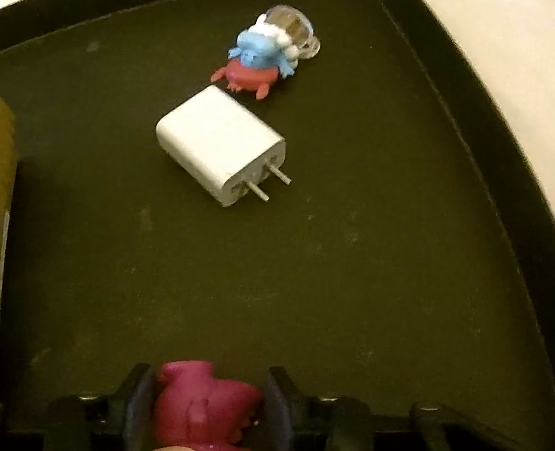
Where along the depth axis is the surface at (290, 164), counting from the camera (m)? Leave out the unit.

0.207

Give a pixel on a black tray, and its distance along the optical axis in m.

(520, 168), 0.174 metres

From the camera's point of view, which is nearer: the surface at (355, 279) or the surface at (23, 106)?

surface at (355, 279)

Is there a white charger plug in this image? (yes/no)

yes

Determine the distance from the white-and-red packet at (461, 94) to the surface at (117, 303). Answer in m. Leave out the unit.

can't see any white-and-red packet

